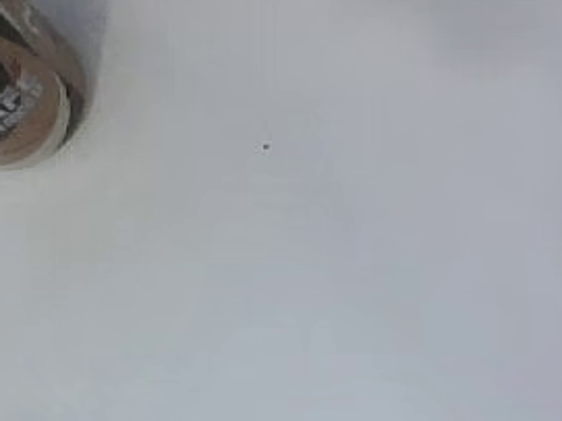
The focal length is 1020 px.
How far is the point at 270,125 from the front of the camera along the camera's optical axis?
0.400 m

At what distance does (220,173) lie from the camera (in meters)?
0.399

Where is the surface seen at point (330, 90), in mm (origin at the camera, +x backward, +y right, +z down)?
(-400, 19, -46)

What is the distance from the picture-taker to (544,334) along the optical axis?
37.4 centimetres

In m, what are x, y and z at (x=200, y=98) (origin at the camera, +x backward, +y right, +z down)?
(-0.405, -0.030, -0.043)

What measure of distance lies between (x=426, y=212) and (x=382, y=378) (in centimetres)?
6.5

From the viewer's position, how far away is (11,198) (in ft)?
1.333

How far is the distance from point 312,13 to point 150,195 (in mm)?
94

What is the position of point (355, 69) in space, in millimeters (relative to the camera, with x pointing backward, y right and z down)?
(-400, 29, -54)

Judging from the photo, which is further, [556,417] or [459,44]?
[459,44]

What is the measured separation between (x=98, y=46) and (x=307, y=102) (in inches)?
3.27

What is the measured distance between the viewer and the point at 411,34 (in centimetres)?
40.0

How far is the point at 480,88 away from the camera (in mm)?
393

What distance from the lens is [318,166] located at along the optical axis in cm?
39.5

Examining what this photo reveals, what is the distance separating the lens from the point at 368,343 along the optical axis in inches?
15.01

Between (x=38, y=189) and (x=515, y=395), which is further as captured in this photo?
(x=38, y=189)

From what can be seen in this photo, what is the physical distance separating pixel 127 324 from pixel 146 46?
0.107m

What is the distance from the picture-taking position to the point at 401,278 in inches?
15.12

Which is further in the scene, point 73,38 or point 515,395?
point 73,38

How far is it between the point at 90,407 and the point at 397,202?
0.452ft

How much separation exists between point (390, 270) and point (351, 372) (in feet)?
0.135
